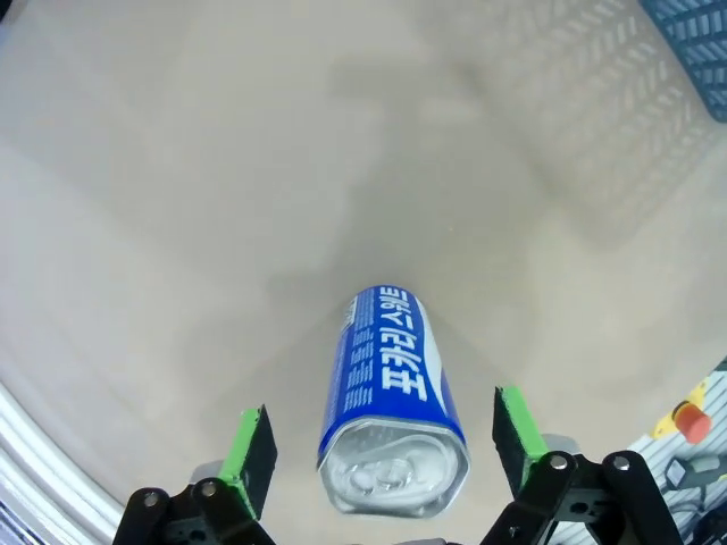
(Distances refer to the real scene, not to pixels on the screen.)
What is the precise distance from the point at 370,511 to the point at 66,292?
0.267 m

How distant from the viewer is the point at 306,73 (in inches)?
7.96

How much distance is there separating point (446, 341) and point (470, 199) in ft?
0.292

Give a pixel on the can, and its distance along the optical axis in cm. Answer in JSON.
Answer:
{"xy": [392, 410], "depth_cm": 11.9}

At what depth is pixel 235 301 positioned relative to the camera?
0.246m

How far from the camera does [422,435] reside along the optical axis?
11.7 centimetres

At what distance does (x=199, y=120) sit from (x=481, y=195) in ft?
0.555

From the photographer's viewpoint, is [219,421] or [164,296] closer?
[164,296]

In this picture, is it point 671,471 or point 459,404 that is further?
point 671,471

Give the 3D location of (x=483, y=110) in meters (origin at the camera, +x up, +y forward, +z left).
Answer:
(0.102, 0.208, -0.062)

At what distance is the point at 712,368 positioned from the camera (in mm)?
264

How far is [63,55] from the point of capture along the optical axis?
18.9 cm

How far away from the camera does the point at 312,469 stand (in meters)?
0.289

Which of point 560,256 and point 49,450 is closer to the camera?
point 560,256

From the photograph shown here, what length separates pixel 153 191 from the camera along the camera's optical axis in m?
0.223

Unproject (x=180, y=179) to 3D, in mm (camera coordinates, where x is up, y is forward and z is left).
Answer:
(68, 221, 115)

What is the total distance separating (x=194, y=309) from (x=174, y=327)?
0.022 meters

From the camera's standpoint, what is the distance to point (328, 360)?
0.259 metres
